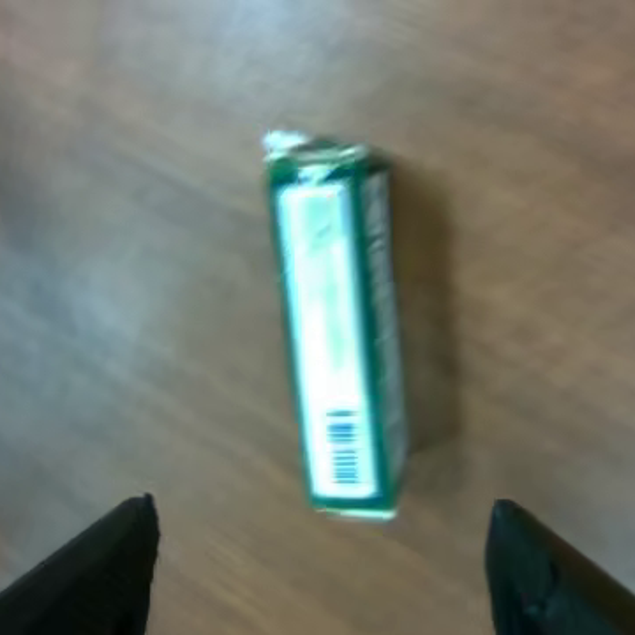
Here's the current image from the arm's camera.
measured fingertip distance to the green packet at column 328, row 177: 80 mm
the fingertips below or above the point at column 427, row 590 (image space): above
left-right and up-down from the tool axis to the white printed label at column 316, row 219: 1 mm to the left; 34 mm up
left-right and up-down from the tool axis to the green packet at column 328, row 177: 2 mm to the right; 44 mm up
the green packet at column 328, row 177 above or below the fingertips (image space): above
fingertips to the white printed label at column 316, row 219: 74 mm
